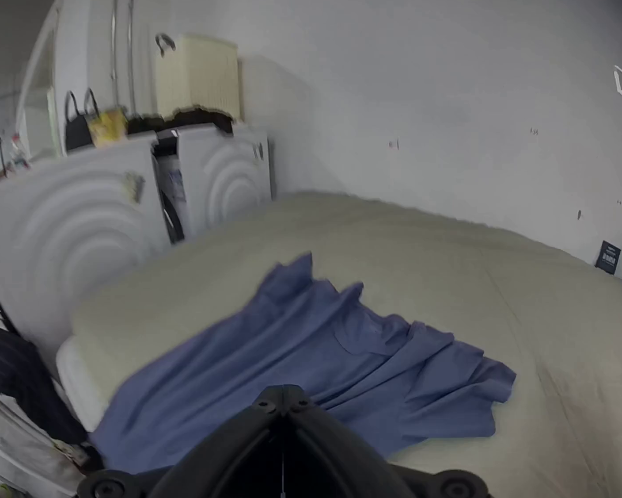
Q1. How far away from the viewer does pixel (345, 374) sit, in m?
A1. Roughly 0.297 meters from the viewpoint.

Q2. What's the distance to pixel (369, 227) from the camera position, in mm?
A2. Close to 762 millimeters.

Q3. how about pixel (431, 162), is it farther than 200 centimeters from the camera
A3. no

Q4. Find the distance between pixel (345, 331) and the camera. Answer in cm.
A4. 36.7 centimeters.

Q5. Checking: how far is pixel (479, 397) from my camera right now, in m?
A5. I'd estimate 0.237 meters.

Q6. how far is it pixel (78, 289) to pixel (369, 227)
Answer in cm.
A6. My estimate is 85.3 centimeters.

